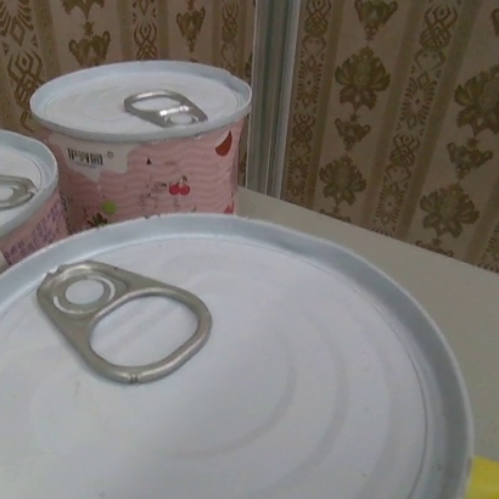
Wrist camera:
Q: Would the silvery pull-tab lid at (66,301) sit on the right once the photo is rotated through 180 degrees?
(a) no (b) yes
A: (b) yes
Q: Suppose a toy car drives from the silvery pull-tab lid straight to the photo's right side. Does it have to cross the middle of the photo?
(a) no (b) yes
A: (b) yes
